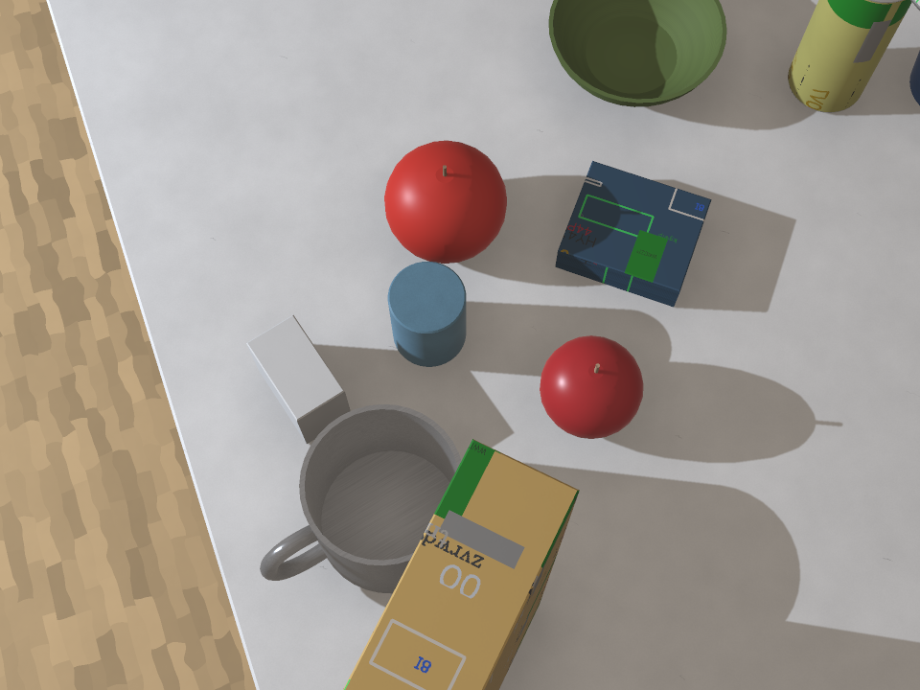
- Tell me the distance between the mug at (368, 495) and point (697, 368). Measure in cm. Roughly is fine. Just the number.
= 23
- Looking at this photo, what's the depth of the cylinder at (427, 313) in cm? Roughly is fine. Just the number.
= 75
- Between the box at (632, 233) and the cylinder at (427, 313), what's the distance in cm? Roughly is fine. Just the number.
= 15
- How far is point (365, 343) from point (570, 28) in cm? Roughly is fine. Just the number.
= 27
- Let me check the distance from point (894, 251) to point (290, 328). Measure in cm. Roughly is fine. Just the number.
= 41
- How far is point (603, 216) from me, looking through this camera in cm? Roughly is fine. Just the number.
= 81
